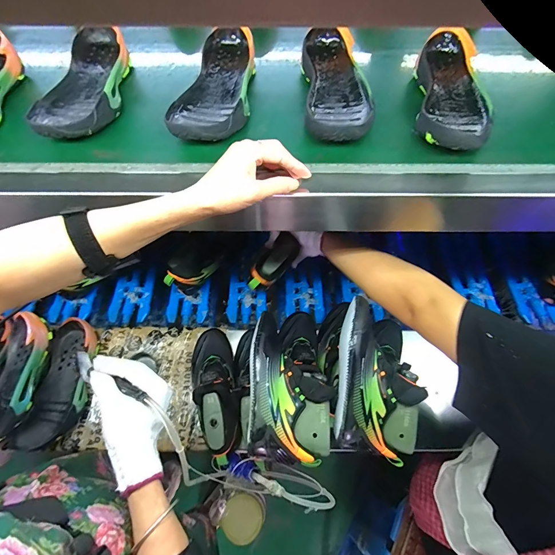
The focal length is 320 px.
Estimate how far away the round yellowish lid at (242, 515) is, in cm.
58.0
